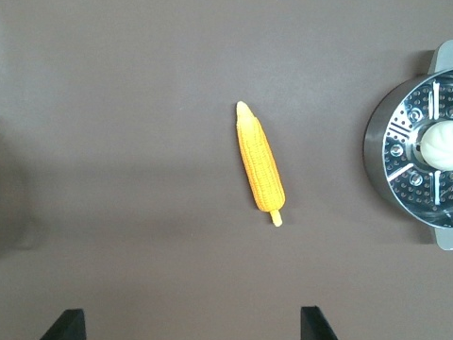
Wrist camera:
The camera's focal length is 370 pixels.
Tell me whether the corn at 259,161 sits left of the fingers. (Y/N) N
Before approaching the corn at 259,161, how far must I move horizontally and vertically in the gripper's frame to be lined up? 7.8 centimeters to the right, then 4.0 centimeters up
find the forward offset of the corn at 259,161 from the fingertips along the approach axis approximately 41.3 centimeters
